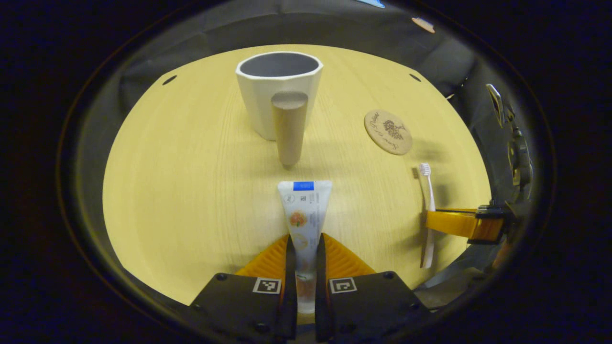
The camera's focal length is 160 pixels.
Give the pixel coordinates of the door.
Not in this picture.

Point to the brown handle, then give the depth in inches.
<289, 129>, 3.9 inches

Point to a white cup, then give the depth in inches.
<277, 87>, 3.9 inches

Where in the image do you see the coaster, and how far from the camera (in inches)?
<387, 132>, 8.1 inches

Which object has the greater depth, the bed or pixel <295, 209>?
No bed in view.

